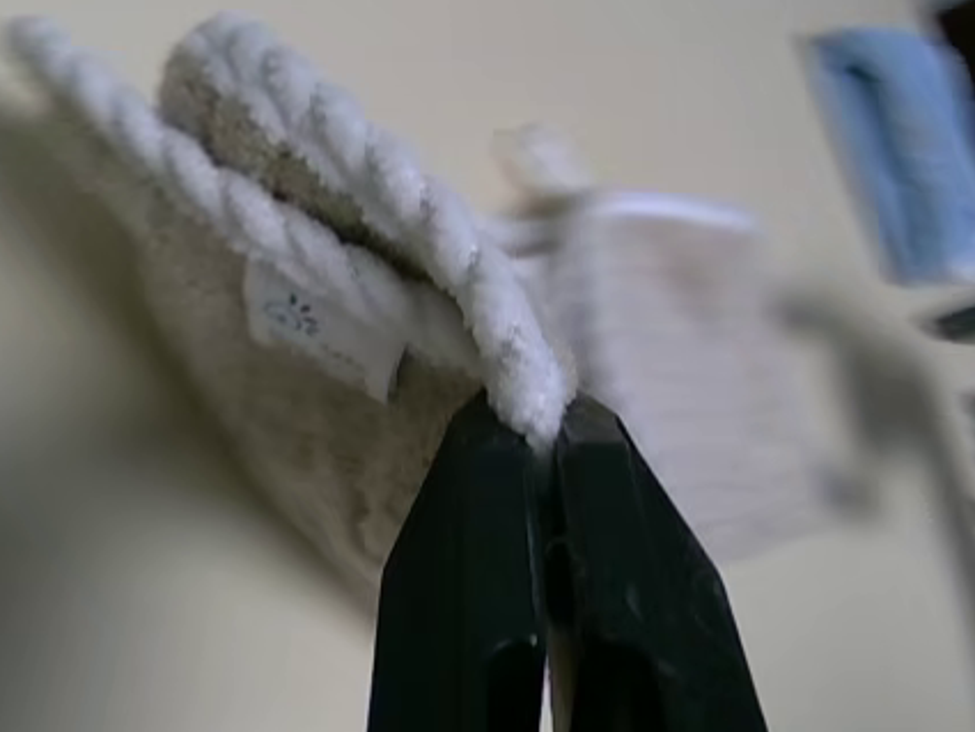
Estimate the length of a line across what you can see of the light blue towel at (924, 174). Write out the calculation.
Physical size ≈ 16.4 cm
Endpoints: (876, 29), (960, 282)
Apparent size = √((960 − 876)² + (282 − 29)²) = 267 px
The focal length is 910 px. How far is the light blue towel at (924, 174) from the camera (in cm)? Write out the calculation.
Depth = focal length × physical size ÷ apparent size = 910 × 16.4 ÷ 267 = 55.9 cm
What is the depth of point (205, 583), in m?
0.21
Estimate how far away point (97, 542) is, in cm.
19.6
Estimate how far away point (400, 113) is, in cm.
29.4
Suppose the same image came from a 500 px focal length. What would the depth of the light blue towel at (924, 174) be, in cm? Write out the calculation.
Depth = focal length × physical size ÷ apparent size = 500 × 16.4 ÷ 267 = 30.7 cm
